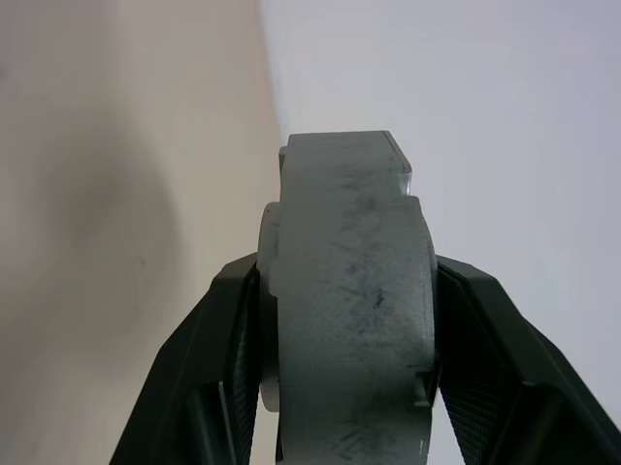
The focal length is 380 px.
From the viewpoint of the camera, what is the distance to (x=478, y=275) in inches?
3.09

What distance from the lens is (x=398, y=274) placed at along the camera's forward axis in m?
0.07

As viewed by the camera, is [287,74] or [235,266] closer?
[235,266]

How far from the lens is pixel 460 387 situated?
7.4 centimetres

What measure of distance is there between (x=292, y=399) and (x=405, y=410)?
0.02 metres

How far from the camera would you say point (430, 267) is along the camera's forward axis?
75mm

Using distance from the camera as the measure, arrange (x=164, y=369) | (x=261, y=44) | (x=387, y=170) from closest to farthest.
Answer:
(x=164, y=369)
(x=387, y=170)
(x=261, y=44)

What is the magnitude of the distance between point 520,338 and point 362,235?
3.2 centimetres

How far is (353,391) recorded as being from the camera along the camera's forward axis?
2.67 inches

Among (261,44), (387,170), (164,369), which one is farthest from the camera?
(261,44)

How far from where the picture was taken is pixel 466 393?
0.236 ft

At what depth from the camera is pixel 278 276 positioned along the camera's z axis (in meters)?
0.07

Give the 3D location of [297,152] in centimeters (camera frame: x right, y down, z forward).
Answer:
(-0.3, -2.1, 9.7)

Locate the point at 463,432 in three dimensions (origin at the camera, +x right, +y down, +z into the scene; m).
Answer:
(0.030, 0.039, 0.075)

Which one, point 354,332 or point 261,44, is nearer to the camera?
point 354,332

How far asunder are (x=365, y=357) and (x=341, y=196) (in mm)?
33

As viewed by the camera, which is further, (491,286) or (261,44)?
(261,44)

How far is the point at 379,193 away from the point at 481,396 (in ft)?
0.14

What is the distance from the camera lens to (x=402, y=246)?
0.07 meters

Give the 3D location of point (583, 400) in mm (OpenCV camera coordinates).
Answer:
(43, 26, 59)

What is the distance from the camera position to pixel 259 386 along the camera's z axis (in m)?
0.08
